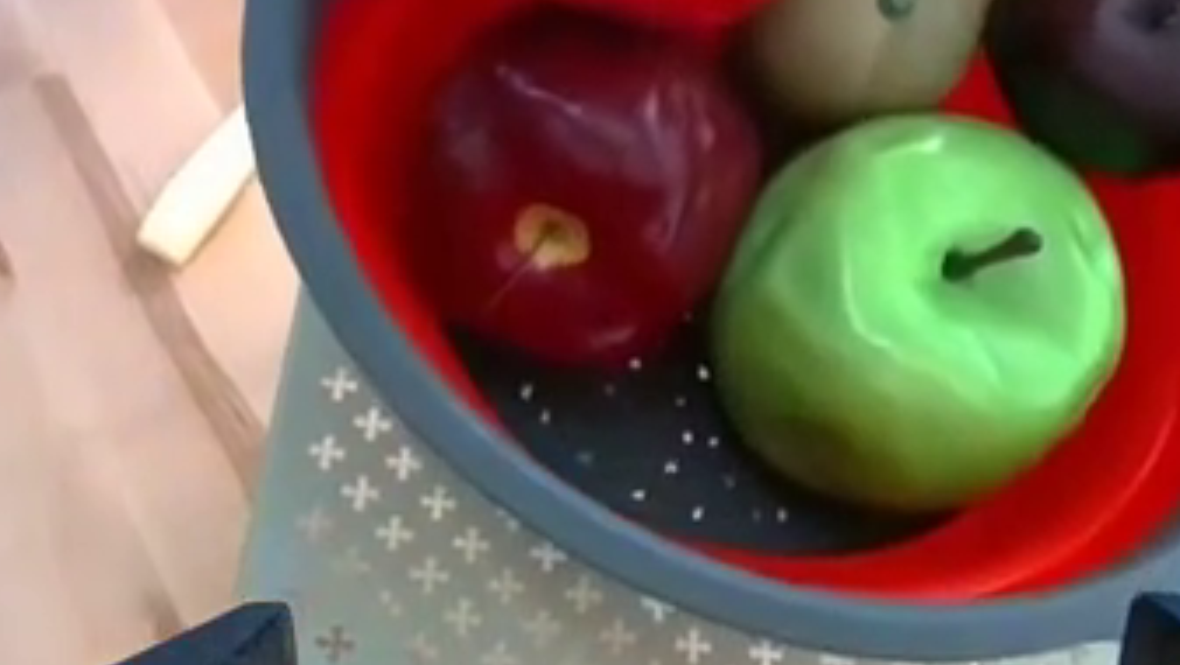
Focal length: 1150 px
Seen from the camera, does reaching the green apple seen at column 922, row 299 from its left put the hand between the dark red apple seen at column 586, row 145 and the green apple seen at column 922, row 299? -> Yes
Suppose the dark red apple seen at column 586, row 145 is to be moved into the green apple seen at column 922, row 299's column of the photo. Is the needed shift toward the left? -> No
